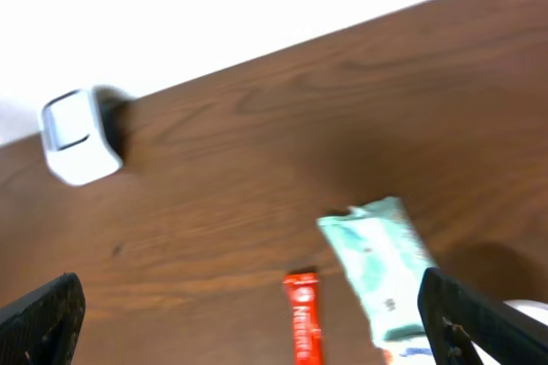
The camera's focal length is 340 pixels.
1. What's the fingertip-to-target distance if the target is the pale green packet @ [372, 236]? Reply in plain English.
The straight-line distance between the gripper tips and the pale green packet @ [372, 236] is 0.277 metres.
2. Robot self-check: advance 0.1 metres in gripper direction; still short of the red stick packet @ [301, 283]?
yes
3. Relative to the gripper, is the red stick packet @ [301, 283] on the left?
no
